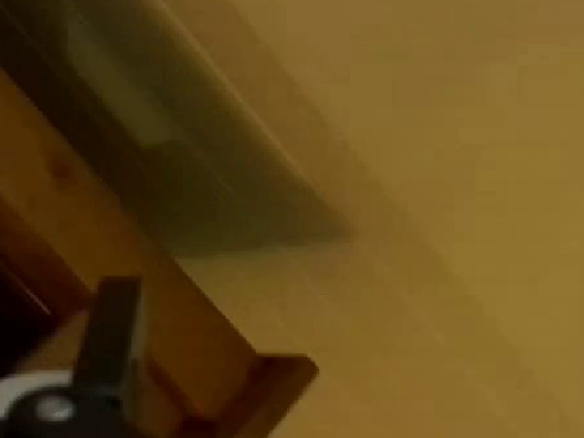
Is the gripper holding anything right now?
No, the gripper doesn't appear to be holding anything.

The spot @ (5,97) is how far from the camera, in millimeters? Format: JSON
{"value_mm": 412}

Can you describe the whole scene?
The view is tilted, dim and blurry, with a plain yellowish-tan surface filling most of the right side. An orange-brown wooden piece runs diagonally along the left, beside a dark greenish-grey shape. Part of a black device with a round metallic detail shows in the lower left corner.

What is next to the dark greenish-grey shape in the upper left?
An orange-brown wooden piece is next to it, on its lower left side.

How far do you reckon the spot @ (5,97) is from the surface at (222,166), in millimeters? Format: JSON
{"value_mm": 151}

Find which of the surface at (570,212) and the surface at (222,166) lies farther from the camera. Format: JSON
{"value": "surface at (222,166)"}

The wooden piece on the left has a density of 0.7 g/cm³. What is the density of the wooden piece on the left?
0.7 g/cm³

